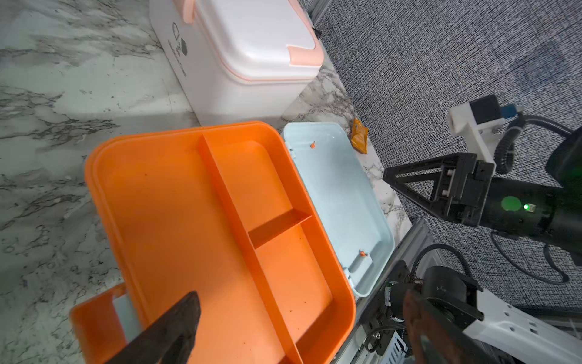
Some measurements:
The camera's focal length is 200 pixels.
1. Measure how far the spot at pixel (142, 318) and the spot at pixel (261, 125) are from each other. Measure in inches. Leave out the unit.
6.7
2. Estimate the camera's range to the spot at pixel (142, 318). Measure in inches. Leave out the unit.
4.6
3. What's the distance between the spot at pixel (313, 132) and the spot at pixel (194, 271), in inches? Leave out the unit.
9.0
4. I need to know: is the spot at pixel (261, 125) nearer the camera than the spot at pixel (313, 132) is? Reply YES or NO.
YES
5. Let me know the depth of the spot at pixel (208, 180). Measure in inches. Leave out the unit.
7.1
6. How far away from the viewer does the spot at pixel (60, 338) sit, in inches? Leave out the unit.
6.9
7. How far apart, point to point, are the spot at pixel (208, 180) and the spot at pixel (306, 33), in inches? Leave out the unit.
9.0
